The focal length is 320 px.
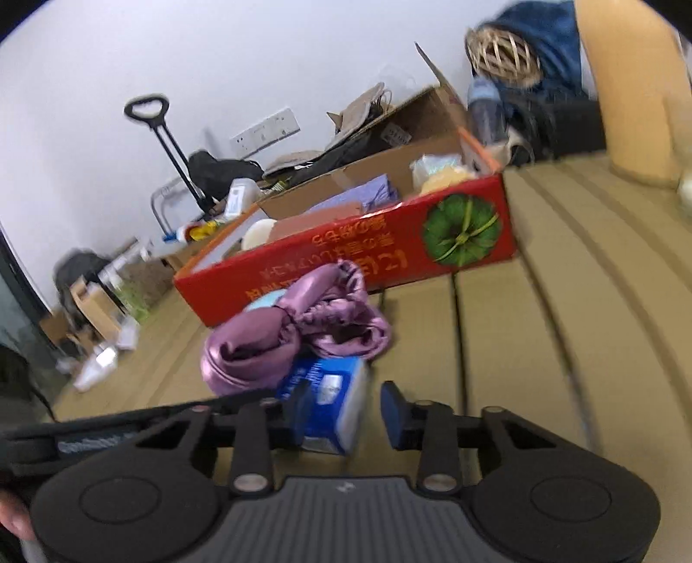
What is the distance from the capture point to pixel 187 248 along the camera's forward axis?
521mm

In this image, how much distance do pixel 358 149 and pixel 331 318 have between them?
14.61 inches

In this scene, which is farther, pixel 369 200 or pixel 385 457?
pixel 369 200

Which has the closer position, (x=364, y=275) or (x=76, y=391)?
(x=364, y=275)

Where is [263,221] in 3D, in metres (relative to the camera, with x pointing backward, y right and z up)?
(-0.390, -0.108, 0.117)

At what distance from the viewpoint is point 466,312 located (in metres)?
0.20

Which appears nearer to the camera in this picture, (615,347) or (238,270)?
(615,347)

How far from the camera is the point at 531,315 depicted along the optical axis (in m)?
0.17

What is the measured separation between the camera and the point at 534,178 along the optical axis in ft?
1.03

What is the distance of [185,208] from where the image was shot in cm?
115.4

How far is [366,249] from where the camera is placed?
23.7cm

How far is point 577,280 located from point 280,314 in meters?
0.19

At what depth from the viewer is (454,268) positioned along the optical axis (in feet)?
0.77

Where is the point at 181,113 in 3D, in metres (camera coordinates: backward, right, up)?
(-0.902, -0.613, 0.733)

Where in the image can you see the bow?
(277, 341)

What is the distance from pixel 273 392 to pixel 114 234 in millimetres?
1659

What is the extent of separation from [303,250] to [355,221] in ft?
0.16

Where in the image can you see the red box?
(346, 259)

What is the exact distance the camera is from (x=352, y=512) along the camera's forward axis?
0.05 metres
